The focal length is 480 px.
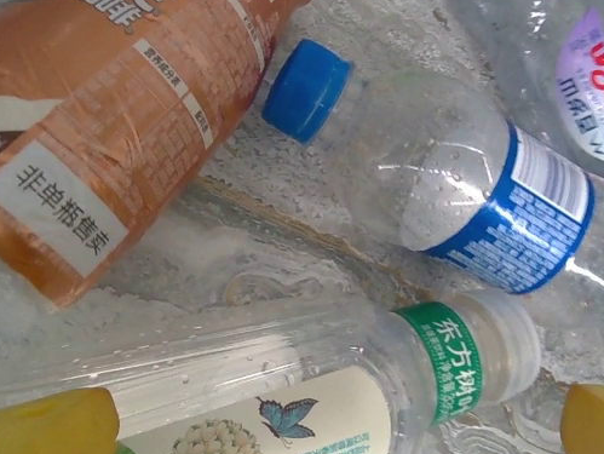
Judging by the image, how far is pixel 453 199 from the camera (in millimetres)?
148

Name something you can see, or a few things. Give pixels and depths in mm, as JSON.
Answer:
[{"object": "bench", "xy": [299, 247], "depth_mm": 180}, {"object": "brown bottle", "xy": [105, 102], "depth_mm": 104}]

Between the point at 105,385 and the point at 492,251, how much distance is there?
0.13 m

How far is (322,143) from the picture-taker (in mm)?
157

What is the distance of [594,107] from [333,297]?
0.13m

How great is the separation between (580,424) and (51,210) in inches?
4.28

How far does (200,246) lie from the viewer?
0.546 ft

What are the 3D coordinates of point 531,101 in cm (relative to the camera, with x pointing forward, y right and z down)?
(20.1, 10.0, -5.5)

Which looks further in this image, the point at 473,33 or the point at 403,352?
the point at 473,33

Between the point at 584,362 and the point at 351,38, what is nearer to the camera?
the point at 351,38

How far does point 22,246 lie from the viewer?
9.3 cm

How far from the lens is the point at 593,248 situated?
0.16m

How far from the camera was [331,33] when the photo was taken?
194 mm

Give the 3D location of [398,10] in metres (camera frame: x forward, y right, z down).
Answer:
(0.209, 0.043, -0.096)

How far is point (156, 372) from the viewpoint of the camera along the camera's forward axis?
0.505ft

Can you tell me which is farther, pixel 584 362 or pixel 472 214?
pixel 584 362

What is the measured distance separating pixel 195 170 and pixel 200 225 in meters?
0.04

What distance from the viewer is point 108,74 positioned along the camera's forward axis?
0.346 feet
